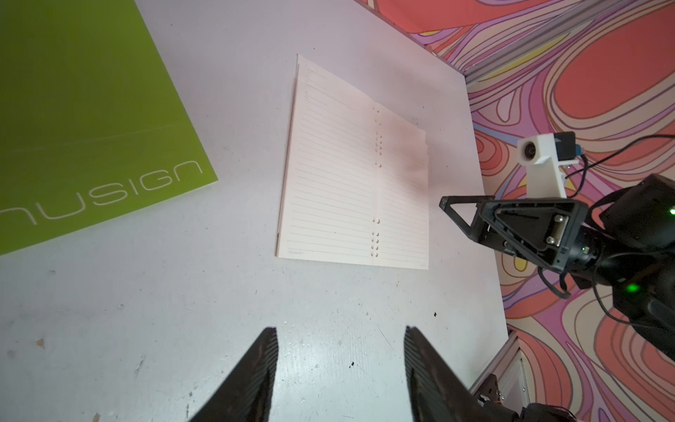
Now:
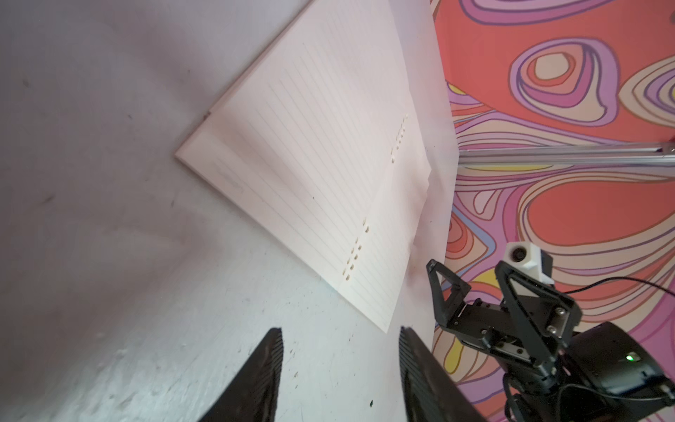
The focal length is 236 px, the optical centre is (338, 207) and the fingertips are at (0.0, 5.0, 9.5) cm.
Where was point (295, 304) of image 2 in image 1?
[350, 282]
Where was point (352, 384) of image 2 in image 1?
[411, 307]
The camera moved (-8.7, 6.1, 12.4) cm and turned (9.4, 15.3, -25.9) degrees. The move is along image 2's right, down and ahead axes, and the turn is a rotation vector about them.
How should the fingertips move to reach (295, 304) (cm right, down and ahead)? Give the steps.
In image 1: (350, 282)
Lens distortion: small, but non-square pixels can throw off triangulation
Depth by eye ≈ 16.4 cm
Right of the camera ≈ -3.0 cm
Down from the camera ≈ 6.3 cm
From the fingertips = (right, down, depth) - fingertips = (-3.0, 6.3, 16.4) - (0.0, 5.0, 9.5) = (-3.0, 1.3, 6.9) cm
Is that point where the fingertips would close? no
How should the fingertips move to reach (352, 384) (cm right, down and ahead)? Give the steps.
In image 1: (411, 307)
Lens distortion: small, but non-square pixels can throw off triangulation
Depth by eye ≈ 24.3 cm
Right of the camera ≈ 1.4 cm
Down from the camera ≈ 17.0 cm
From the fingertips = (right, down, depth) - fingertips = (1.4, 17.0, 24.3) - (0.0, 5.0, 9.5) = (1.4, 12.0, 14.8) cm
Is that point where the fingertips would close? no
